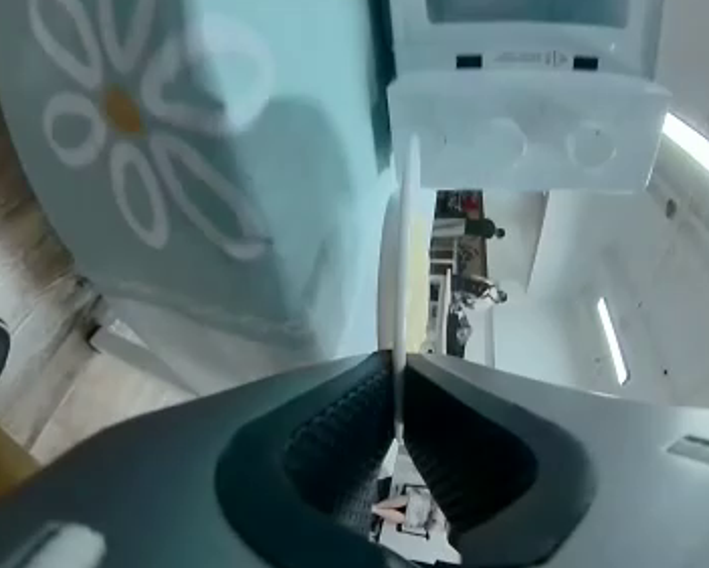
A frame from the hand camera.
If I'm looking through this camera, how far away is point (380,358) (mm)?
109
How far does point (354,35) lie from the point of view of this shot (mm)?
169
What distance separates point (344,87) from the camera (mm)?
174
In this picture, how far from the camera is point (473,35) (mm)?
182
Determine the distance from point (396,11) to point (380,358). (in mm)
264
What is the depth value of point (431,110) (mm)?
215
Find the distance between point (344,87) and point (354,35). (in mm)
46
